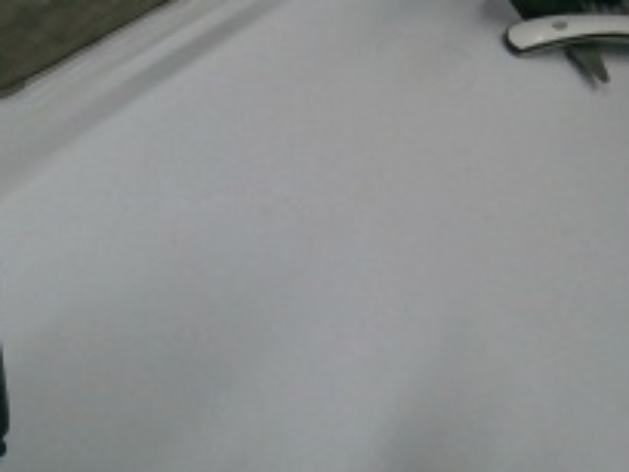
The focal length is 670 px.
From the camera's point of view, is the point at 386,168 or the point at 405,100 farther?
the point at 405,100

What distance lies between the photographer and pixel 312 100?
0.241 m

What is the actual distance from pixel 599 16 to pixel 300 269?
0.638ft

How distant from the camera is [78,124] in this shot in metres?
0.213

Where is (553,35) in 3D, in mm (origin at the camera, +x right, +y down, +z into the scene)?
(98, -83, 286)

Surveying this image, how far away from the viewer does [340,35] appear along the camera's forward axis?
27.4 cm

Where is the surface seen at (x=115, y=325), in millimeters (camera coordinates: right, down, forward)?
(-50, 23, 165)

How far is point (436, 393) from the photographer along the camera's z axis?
0.169 m

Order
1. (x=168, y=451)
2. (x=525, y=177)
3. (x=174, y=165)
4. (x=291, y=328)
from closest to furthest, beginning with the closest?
1. (x=168, y=451)
2. (x=291, y=328)
3. (x=174, y=165)
4. (x=525, y=177)

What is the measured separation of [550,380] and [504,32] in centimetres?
17.4

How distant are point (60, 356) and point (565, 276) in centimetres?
14.5

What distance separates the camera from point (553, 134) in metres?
0.252

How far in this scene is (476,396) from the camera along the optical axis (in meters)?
0.170

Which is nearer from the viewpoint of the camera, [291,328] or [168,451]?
[168,451]

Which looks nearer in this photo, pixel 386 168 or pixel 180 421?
pixel 180 421

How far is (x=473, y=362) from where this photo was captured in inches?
6.99

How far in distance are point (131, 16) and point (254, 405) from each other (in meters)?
0.162

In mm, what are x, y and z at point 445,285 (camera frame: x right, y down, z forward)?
(37, 14, 194)

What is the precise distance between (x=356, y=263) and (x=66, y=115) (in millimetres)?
106

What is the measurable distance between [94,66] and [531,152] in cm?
15.7

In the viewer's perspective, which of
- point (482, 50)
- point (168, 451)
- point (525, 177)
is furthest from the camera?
point (482, 50)

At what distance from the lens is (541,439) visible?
16.5 centimetres

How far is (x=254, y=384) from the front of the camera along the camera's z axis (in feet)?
0.530
